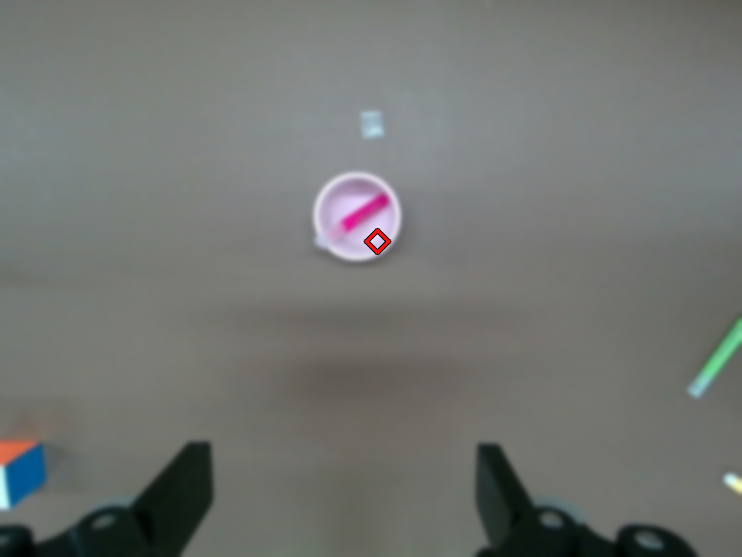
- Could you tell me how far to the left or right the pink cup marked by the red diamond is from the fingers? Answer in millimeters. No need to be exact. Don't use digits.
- Thirteen millimetres right.
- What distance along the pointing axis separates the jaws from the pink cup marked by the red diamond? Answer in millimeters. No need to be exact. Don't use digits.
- Three hundred eighty-seven millimetres.
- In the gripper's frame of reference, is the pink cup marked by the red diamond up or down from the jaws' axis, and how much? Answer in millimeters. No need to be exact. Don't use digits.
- Eighty millimetres up.
